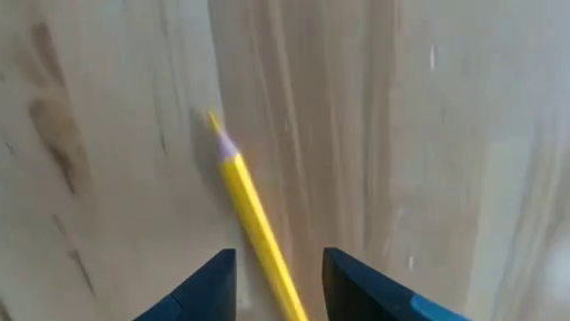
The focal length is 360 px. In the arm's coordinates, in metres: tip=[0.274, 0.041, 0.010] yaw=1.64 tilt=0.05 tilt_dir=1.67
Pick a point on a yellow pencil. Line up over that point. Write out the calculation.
Yellow pencil: at (271, 256)
Where the gripper would land: (276, 233)
Error right in the image ≈ -0.002 m
Error up in the image ≈ -0.008 m
Image right, in the arm's axes = (cos(yaw), sin(yaw)) = (cos(1.64), sin(1.64)) = (-0.069, 0.998)
Image up, in the arm's axes = (-sin(yaw), cos(yaw)) = (-0.998, -0.069)
Move = error right · image right + error up · image up = -0.002 · (-0.069, 0.998) + (-0.008) · (-0.998, -0.069) = (0.008, -0.001) m
Goal = tip + move = (0.274, 0.041) + (0.008, -0.001) = (0.282, 0.040) m
Length of the move = √(0.008² + (-0.001)²) = 0.008 m
Lined up already (within 0.02 m)? 0.008 < 0.02, so yes
